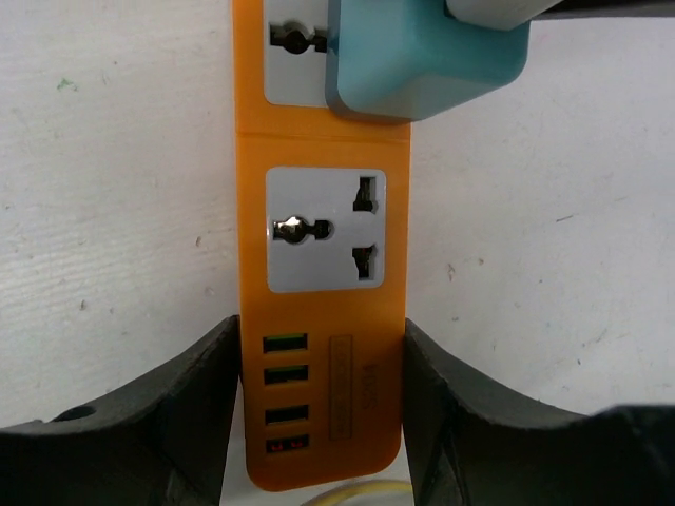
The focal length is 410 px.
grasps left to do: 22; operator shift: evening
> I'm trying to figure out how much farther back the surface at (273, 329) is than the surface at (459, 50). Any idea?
Estimated 4.3 centimeters.
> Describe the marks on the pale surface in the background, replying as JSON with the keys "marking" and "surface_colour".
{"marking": "small scattered specks and scuffs", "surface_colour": "off-white"}
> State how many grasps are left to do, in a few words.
22 grasps
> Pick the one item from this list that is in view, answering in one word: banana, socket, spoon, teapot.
Socket
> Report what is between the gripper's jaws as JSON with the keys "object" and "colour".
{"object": "power strip", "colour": "orange"}
